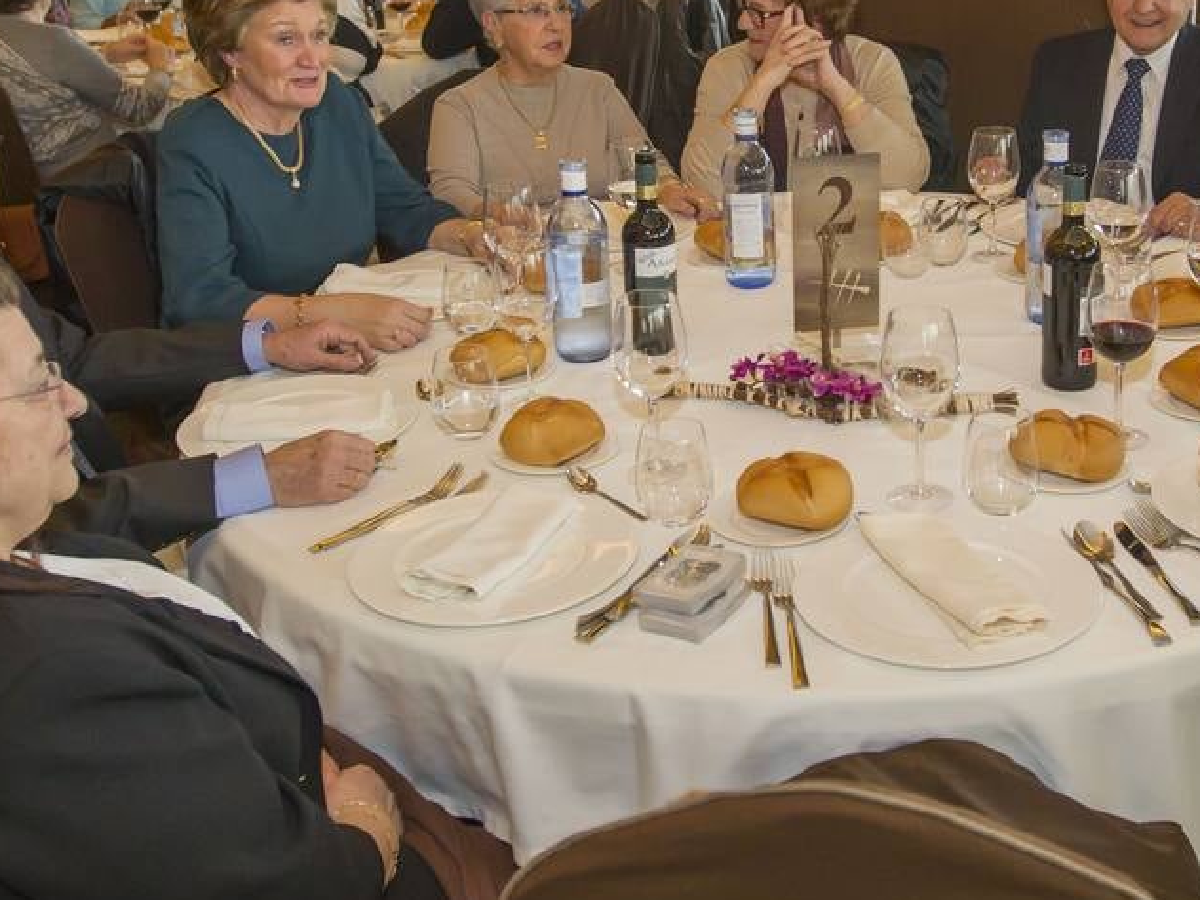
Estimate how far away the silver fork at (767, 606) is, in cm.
164.6
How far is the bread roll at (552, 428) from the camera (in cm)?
192.4
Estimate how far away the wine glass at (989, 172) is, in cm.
284.6
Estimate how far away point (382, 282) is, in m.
2.744
